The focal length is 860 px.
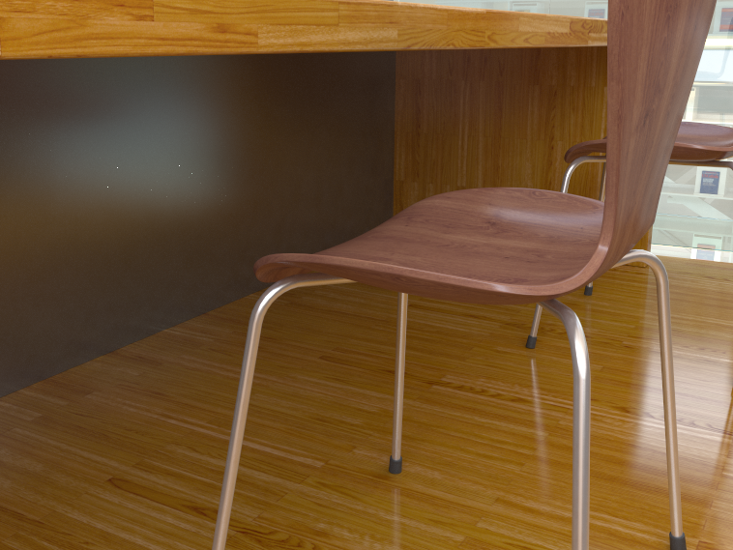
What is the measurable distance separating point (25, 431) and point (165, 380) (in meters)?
0.26

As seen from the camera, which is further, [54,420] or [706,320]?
[706,320]

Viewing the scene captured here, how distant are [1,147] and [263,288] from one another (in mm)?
801

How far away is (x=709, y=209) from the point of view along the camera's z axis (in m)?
2.26

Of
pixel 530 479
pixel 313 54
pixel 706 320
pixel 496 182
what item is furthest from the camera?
pixel 496 182

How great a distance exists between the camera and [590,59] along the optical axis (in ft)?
7.13

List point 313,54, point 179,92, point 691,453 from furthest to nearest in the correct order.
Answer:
point 313,54, point 179,92, point 691,453

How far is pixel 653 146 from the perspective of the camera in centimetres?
69

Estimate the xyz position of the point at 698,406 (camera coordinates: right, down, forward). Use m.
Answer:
(0.53, 0.21, 1.40)

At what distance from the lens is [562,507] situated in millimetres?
1092

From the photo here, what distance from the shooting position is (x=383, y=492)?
1.12 m

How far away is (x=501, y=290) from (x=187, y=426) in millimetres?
796

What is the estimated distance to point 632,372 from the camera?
5.03 ft

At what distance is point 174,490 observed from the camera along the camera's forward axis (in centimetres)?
111

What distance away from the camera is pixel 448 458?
1212mm

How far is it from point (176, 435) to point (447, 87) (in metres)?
1.44

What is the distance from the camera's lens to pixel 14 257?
1368 millimetres

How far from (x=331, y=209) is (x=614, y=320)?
782 millimetres

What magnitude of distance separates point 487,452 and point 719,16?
1.45m

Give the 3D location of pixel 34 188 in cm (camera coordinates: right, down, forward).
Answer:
(-55, -14, 138)

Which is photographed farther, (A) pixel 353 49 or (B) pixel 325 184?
(B) pixel 325 184

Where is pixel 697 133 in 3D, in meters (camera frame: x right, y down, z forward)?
(0.67, -0.29, 1.76)

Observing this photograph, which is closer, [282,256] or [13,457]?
[282,256]
